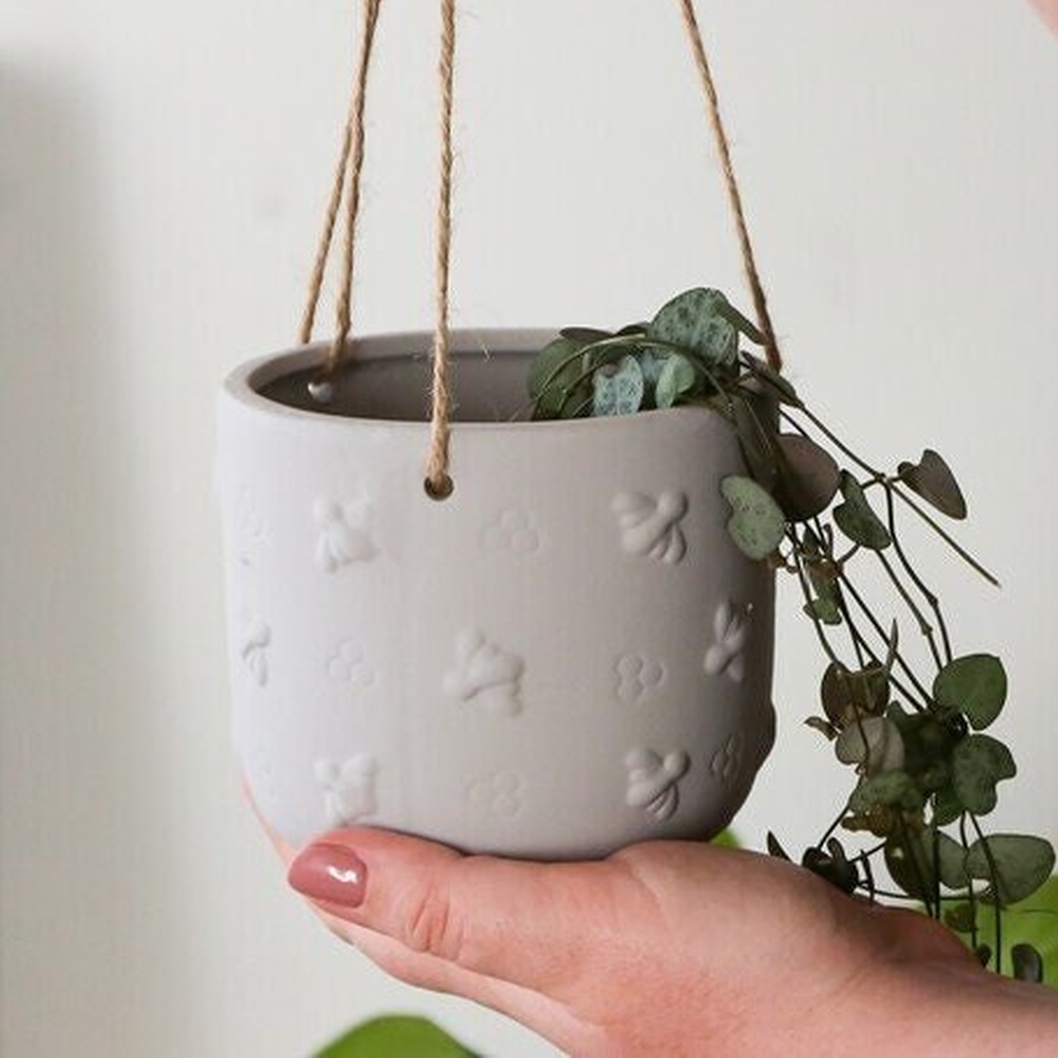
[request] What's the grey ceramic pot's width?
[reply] approximately 12.0 centimeters
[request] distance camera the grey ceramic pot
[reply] approximately 60.0 centimeters
